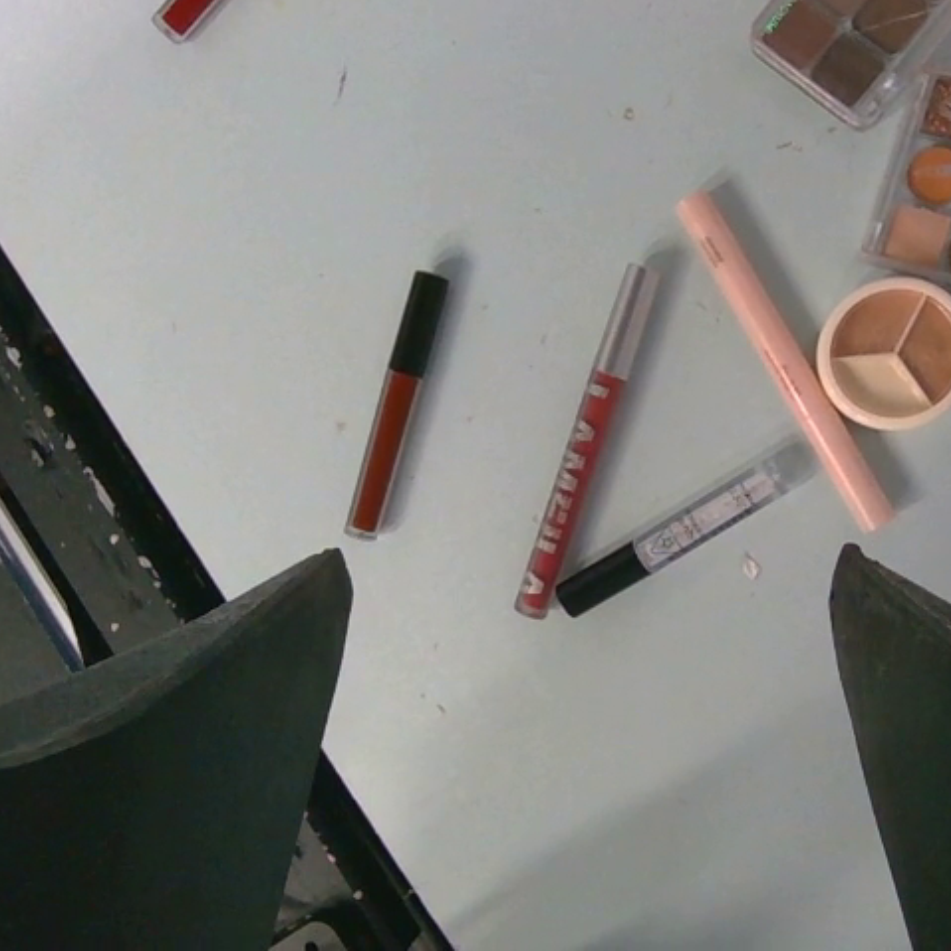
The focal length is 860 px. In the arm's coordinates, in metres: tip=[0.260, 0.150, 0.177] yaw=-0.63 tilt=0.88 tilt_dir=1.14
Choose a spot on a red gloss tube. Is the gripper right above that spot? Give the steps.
Red gloss tube: at (626, 326)
Going straight down, the gripper lands at: (690, 506)
Offset right in the image ~ -0.022 m
Offset up in the image ~ 0.063 m
Image right, in the arm's axes = (cos(yaw), sin(yaw)) = (cos(-0.63), sin(-0.63)) = (0.808, -0.589)
Image up, in the arm's axes = (-sin(yaw), cos(yaw)) = (0.589, 0.808)
Move = offset right * image right + offset up * image up = -0.022 * (0.808, -0.589) + 0.063 * (0.589, 0.808) = (0.019, 0.064) m
Target = tip + move = (0.260, 0.150) + (0.019, 0.064) = (0.279, 0.214) m
Length of the move = sqrt(0.019**2 + 0.064**2) = 0.067 m
Lined up (within 0.02 m)? 0.067 >= 0.02, so no
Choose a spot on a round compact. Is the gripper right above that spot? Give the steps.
Round compact: at (894, 350)
Going straight down, the gripper lands at: (690, 506)
Offset right in the image ~ 0.067 m
Offset up in the image ~ 0.053 m
Image right, in the arm's axes = (cos(yaw), sin(yaw)) = (cos(-0.63), sin(-0.63)) = (0.808, -0.589)
Image up, in the arm's axes = (-sin(yaw), cos(yaw)) = (0.589, 0.808)
Move = offset right * image right + offset up * image up = 0.067 * (0.808, -0.589) + 0.053 * (0.589, 0.808) = (0.085, 0.003) m
Target = tip + move = (0.260, 0.150) + (0.085, 0.003) = (0.345, 0.153) m
Length of the move = sqrt(0.085**2 + 0.003**2) = 0.085 m
Lined up (within 0.02 m)? 0.085 >= 0.02, so no
